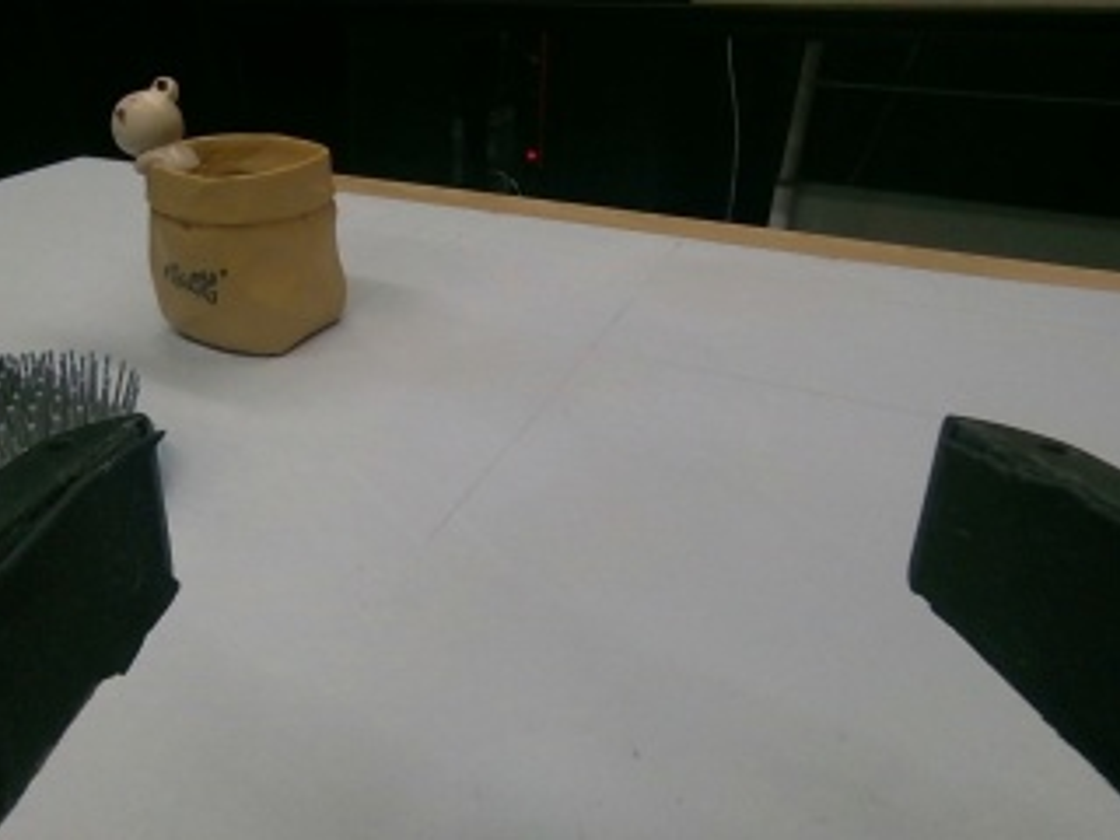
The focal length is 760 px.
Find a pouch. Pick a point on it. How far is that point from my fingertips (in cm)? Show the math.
Where the fingertips would meet: pixel (534, 464), depth: about 11.2 cm
Pouch: pixel (246, 246), depth: about 29.9 cm
Forward = object depth - fingertip depth = 29.9 - 11.2 = 18.7 cm
Right of the fingertips: about -9.8 cm
Down from the fingertips: about -7.5 cm
Total distance = sqrt(forward^2 + right^2 + down^2) = sqrt(18.7^2 + (-9.8)^2 + (-7.5)^2) = 22.4 cm
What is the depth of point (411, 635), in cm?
19.8
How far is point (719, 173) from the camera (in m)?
1.677
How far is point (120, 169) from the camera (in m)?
0.609
